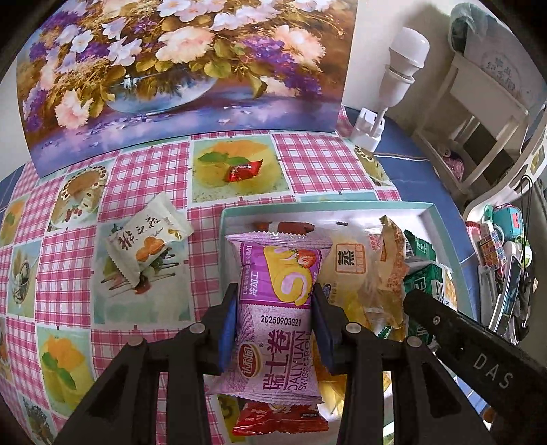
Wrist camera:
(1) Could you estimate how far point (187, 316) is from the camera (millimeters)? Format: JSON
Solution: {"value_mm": 168}
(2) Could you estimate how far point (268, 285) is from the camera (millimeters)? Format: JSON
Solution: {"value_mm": 101}
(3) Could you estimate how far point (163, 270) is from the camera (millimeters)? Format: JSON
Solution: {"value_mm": 184}
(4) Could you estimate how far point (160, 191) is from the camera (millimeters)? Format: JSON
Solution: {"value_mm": 224}
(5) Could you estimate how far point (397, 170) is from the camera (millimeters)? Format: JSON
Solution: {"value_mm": 308}
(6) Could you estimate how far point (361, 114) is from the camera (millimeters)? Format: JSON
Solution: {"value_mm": 329}
